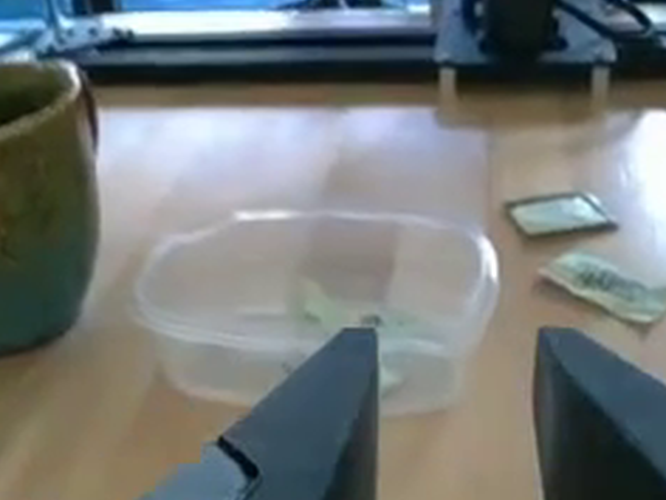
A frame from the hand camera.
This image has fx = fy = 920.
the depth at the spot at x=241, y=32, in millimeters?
734 mm
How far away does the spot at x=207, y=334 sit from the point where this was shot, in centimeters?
35.4 cm
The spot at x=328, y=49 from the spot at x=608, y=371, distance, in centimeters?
62.5 cm
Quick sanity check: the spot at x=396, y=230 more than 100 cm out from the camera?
No
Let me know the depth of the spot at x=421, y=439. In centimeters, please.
35.4 cm
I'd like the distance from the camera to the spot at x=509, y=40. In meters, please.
0.641 m
